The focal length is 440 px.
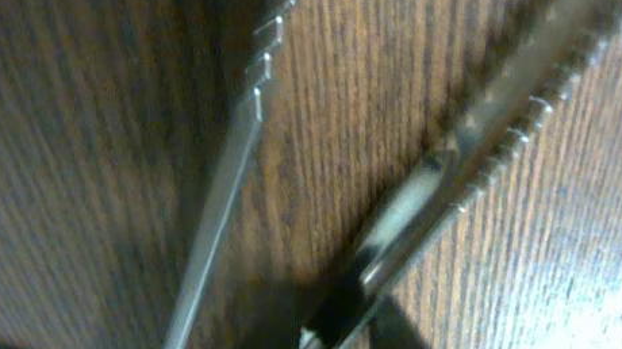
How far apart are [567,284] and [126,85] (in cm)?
9.4

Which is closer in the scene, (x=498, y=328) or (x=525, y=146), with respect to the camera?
(x=525, y=146)

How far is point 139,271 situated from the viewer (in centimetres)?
10.1

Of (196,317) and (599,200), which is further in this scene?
(196,317)

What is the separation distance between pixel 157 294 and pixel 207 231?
24mm

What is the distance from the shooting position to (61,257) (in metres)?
0.102

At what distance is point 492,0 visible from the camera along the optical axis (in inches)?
2.46

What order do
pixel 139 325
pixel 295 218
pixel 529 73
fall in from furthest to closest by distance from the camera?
pixel 139 325, pixel 295 218, pixel 529 73

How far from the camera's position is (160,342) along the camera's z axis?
11.3cm

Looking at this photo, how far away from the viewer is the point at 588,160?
74mm

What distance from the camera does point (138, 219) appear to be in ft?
0.305

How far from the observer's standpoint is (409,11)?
0.065m

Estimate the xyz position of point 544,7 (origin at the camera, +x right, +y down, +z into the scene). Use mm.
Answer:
(35, -25, 62)

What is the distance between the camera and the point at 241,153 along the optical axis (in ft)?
0.268

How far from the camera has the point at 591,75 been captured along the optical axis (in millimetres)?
66

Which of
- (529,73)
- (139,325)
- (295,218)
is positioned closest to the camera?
(529,73)

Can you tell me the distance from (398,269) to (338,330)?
23 millimetres

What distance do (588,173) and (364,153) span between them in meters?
0.040

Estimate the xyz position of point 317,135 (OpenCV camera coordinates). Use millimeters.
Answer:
(1, -7, 78)

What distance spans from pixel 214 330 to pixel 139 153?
0.049 m

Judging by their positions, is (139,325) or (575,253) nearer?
(575,253)

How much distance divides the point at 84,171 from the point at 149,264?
0.082 feet

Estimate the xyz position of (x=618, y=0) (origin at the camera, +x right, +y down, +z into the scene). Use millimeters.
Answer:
(45, -25, 60)
